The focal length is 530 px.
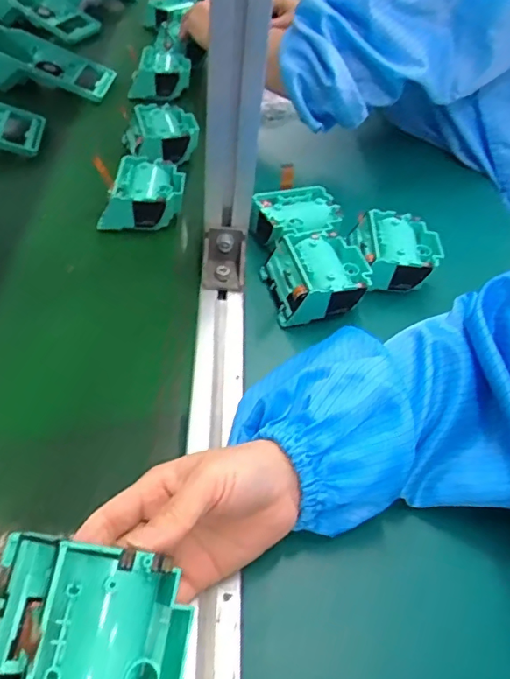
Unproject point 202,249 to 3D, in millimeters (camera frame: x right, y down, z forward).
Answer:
(-47, -81, 476)

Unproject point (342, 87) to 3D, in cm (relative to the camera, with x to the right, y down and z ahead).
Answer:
(8.4, -24.5, 51.2)

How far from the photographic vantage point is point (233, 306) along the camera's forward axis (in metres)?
0.45

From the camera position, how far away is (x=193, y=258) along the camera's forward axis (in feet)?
1.61

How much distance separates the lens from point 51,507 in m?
0.33

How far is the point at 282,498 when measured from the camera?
11.46 inches

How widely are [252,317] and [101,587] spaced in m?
0.27

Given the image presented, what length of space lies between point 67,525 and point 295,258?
26.5 centimetres

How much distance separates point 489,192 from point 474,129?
0.275ft

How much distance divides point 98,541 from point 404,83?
19.05 inches

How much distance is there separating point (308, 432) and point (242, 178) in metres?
0.24

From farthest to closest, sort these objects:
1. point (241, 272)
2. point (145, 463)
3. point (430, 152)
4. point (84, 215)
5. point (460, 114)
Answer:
1. point (430, 152)
2. point (460, 114)
3. point (84, 215)
4. point (241, 272)
5. point (145, 463)

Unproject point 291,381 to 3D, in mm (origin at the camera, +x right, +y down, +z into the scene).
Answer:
(23, 27, 331)

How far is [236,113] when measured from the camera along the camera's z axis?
1.334 ft

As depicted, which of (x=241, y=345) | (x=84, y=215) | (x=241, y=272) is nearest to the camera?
(x=241, y=345)

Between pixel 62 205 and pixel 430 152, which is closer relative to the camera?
pixel 62 205

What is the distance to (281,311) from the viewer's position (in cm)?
44.3

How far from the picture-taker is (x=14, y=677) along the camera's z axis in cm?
20.9

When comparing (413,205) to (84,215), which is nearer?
(84,215)

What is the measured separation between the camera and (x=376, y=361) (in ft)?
1.07

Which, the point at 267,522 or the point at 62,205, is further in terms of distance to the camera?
the point at 62,205

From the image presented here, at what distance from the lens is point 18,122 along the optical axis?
61.5 centimetres

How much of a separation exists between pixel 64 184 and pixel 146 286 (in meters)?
0.18
